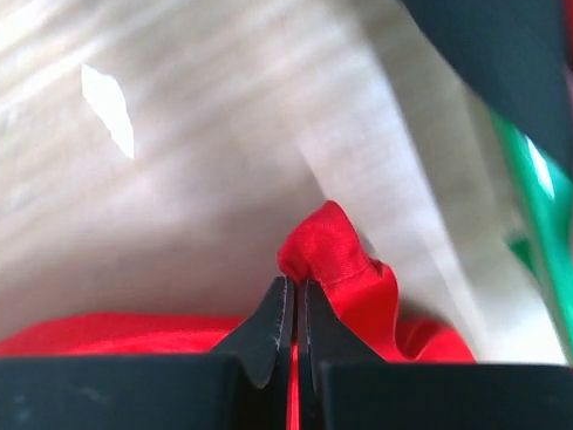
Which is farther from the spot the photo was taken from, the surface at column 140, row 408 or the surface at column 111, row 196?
the surface at column 111, row 196

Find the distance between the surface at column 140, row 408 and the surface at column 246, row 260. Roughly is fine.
15 cm

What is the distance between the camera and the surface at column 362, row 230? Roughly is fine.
17 cm

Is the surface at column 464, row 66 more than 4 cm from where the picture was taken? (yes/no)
yes

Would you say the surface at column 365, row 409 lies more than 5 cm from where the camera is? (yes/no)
no

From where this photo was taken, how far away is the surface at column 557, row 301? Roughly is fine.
12 cm

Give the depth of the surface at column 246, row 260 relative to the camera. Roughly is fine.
18 cm

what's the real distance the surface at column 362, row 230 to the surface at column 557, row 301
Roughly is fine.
7 cm

